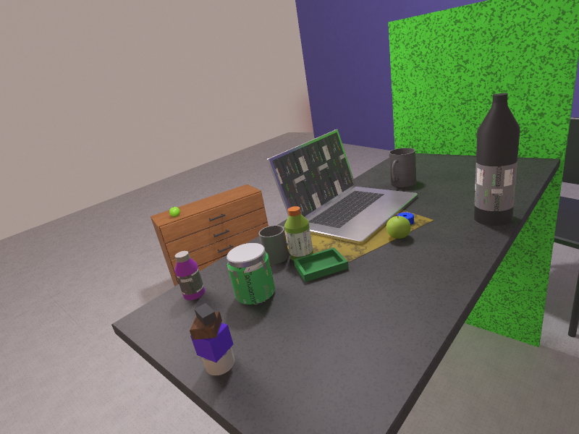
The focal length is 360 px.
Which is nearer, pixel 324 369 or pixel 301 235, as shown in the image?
pixel 324 369

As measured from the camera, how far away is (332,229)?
3.324ft

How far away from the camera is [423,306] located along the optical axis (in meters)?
0.68

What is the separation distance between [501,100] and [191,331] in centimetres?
80.8

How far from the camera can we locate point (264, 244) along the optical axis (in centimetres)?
90.3

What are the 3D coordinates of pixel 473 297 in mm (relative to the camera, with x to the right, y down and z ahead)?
(347, 152, 687)

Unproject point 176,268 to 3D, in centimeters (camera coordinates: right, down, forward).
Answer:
(-25.0, 11.5, 81.0)

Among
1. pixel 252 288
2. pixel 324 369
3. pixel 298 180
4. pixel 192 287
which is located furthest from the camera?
pixel 298 180

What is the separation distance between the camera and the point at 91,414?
1642mm

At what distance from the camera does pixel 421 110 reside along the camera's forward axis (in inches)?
59.03

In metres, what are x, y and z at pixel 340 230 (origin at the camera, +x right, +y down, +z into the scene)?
(0.140, 0.037, 1.001)

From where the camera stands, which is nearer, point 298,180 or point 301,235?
point 301,235

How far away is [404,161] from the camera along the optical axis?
1214mm

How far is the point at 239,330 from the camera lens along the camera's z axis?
27.85 inches

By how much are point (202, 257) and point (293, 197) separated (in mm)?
1356

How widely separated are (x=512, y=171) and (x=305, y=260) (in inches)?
20.89

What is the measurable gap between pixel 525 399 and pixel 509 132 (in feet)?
3.62

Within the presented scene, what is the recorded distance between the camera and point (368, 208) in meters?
1.10

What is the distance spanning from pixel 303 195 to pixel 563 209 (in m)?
1.36

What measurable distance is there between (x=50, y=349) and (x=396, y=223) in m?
2.19

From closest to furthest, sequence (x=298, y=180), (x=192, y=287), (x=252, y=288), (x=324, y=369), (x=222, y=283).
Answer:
1. (x=324, y=369)
2. (x=252, y=288)
3. (x=192, y=287)
4. (x=222, y=283)
5. (x=298, y=180)

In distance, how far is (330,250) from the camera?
898 millimetres
